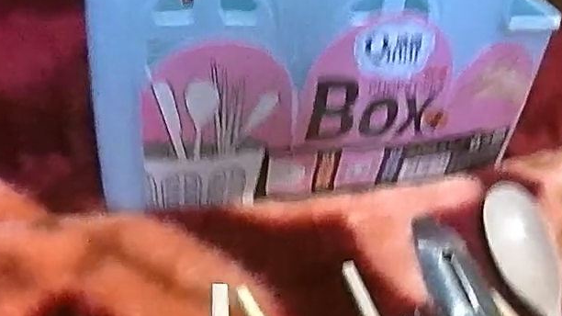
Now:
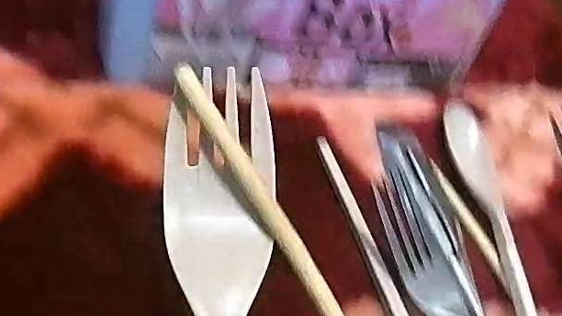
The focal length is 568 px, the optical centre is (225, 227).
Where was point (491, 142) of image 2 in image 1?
[548, 219]
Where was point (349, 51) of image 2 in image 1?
[374, 144]
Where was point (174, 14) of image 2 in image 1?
[162, 131]
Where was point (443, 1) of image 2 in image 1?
[475, 68]
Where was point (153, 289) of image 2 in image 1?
out of view
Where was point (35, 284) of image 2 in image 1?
out of view
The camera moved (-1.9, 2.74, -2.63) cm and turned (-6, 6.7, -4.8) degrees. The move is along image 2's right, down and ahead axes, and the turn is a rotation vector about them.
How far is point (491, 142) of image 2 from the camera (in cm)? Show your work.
In image 1: (548, 219)
Lens distortion: too large to triangulate
Estimated depth ~ 25.5 cm
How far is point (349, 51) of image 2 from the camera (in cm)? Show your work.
In image 1: (374, 144)
Lens distortion: too large to triangulate
Estimated depth ~ 23.5 cm
